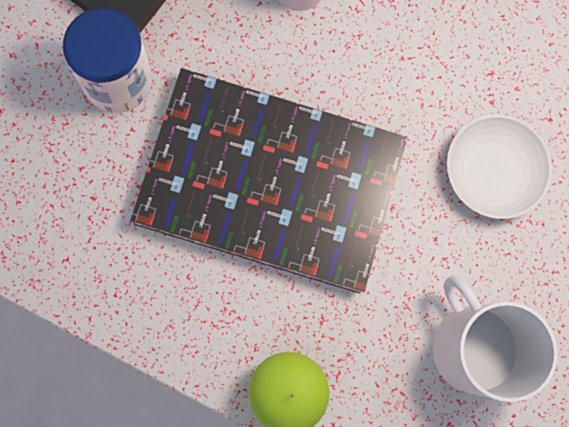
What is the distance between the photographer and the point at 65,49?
74.0cm

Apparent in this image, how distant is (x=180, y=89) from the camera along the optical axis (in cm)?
82.6

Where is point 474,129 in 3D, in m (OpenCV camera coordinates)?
(0.202, -0.090, 0.854)

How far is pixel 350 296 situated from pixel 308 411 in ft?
0.457

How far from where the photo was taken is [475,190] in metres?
0.855

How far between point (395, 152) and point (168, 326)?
0.970 ft

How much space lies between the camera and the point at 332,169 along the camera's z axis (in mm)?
825

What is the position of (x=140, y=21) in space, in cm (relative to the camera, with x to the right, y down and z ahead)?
(-15.3, -20.3, 83.9)

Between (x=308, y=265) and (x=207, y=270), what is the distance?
107mm

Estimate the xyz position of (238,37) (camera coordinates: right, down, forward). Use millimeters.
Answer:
(-50, -192, 867)

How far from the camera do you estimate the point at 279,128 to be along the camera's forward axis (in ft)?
2.715

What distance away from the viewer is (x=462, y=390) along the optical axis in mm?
806

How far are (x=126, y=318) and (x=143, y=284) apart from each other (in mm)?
39

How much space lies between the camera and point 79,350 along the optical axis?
57.01 inches

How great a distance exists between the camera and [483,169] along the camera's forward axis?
860 millimetres

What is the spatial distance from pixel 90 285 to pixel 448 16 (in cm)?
48.7

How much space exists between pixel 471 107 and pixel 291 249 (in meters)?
0.258

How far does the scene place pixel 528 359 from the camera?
31.33 inches

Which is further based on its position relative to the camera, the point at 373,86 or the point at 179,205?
the point at 373,86
